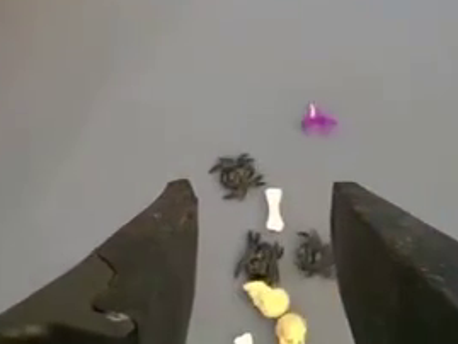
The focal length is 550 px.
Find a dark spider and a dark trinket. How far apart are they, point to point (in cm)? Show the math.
Dark spider: at (239, 177), depth ≈ 32.6 cm
Dark trinket: at (315, 263), depth ≈ 31.2 cm
Difference across the image ≈ 6.3 cm
Depth difference = 32.6 - 31.2 = 1.4 cm
Total distance = sqrt(difference across the image^2 + depth difference^2) = sqrt(6.3^2 + 1.4^2) = 6.5 cm
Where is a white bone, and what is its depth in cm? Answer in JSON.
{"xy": [244, 343], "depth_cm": 28.1}
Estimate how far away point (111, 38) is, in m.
0.349
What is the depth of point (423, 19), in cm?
43.8
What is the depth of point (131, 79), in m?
0.340
